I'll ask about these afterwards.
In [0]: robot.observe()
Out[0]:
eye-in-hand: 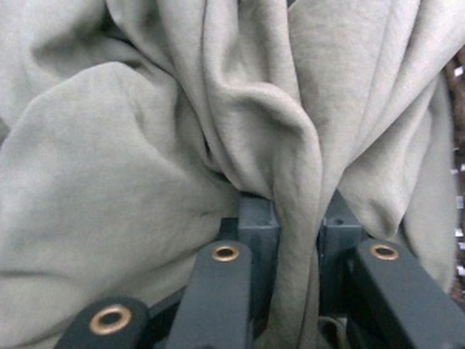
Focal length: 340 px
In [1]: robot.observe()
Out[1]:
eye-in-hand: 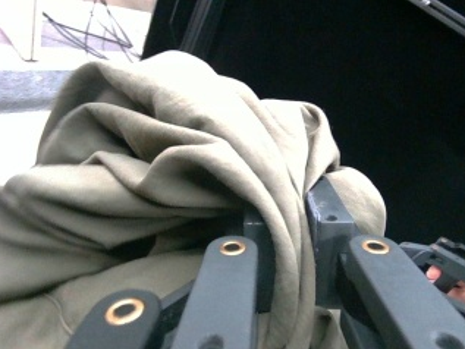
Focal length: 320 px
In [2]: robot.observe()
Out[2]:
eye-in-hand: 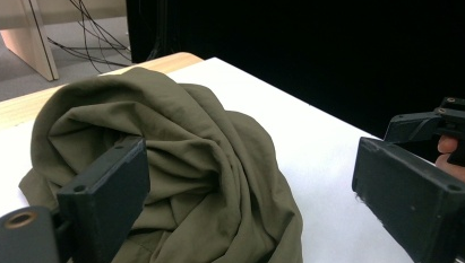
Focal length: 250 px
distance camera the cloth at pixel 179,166 7 inches
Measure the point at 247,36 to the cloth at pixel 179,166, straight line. 44 inches
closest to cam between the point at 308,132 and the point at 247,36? the point at 308,132
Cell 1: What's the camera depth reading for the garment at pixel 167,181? 4 inches
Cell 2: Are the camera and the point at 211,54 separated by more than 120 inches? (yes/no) no
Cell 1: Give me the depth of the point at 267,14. 50 inches
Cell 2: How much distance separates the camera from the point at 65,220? 2 inches
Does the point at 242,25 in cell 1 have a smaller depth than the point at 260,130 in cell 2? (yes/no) no
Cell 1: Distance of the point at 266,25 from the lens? 50 inches
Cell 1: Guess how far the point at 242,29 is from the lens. 53 inches
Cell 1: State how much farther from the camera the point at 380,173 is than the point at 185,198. 42 inches
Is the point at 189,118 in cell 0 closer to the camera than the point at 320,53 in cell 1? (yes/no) yes
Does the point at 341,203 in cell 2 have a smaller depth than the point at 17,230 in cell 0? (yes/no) no
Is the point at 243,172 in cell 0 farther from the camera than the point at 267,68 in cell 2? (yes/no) no
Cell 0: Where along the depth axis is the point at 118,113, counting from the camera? 4 inches
